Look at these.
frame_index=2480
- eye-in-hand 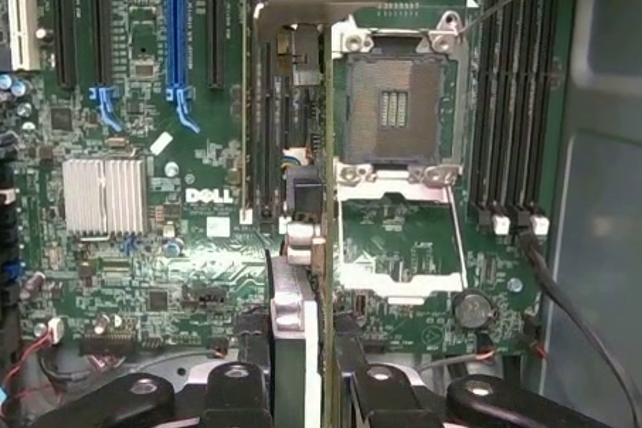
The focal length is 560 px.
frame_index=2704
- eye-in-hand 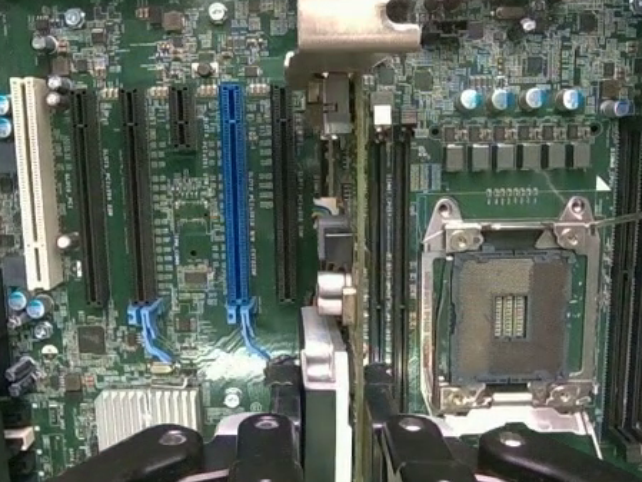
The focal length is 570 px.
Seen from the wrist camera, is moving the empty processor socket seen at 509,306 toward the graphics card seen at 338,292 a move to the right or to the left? left
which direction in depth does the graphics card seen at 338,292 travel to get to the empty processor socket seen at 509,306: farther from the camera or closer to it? farther
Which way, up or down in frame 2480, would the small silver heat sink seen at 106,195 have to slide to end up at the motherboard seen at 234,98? up
